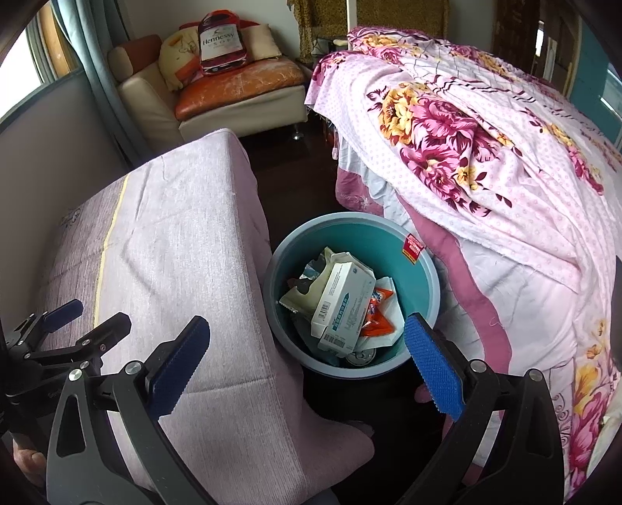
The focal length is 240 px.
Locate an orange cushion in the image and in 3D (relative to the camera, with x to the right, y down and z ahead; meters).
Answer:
(241,78), at (-0.320, -0.843, 0.917)

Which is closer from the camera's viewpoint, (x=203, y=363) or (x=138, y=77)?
(x=203, y=363)

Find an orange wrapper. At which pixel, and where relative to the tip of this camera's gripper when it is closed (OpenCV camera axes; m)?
(377,321), offset (0.107, 0.073, 0.217)

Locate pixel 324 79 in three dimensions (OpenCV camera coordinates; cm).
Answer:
(5.1, -51.1, 57.9)

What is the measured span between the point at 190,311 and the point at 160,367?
0.197 m

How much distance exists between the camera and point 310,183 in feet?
3.565

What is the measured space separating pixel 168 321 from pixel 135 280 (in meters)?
0.097

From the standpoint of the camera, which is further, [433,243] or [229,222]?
[433,243]

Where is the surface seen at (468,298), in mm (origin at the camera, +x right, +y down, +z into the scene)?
(234, 70, 286)

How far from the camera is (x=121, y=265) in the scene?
287 millimetres

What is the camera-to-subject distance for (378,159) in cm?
41.9

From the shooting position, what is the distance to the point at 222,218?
0.307 metres

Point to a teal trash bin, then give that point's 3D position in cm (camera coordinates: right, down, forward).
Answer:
(419,287), at (16.8, 5.5, 32.8)

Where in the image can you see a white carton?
[341,307]

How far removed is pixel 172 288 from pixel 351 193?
537 millimetres

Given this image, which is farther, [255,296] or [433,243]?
[433,243]

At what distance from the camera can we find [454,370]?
0.062 meters

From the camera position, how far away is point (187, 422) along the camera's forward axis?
0.174m

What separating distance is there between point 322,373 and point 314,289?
0.126 m

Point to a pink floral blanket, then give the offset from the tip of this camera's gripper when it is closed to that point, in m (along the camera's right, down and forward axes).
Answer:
(486,155), offset (0.246, -0.167, 0.112)

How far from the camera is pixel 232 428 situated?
17.2 centimetres

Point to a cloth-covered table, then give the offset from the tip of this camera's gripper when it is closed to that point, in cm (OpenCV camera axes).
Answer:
(163, 241), offset (-20.7, -5.0, 17.1)

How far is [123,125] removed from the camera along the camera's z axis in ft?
2.433
